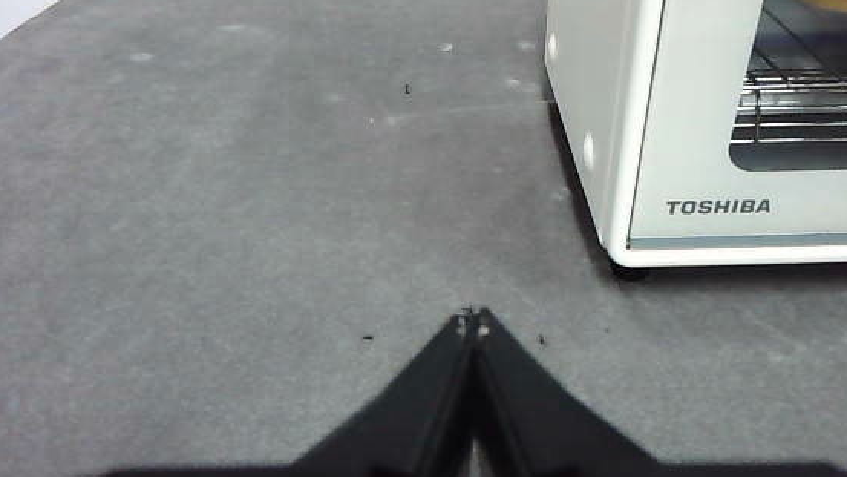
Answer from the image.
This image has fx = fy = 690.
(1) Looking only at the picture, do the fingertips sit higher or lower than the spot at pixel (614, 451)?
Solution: Higher.
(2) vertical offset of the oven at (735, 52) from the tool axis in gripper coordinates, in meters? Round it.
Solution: Up 0.03 meters.
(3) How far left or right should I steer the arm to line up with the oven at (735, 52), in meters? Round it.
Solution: Right 0.09 meters.
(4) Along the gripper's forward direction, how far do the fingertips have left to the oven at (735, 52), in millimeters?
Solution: 131 millimeters.
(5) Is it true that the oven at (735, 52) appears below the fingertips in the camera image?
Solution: No.
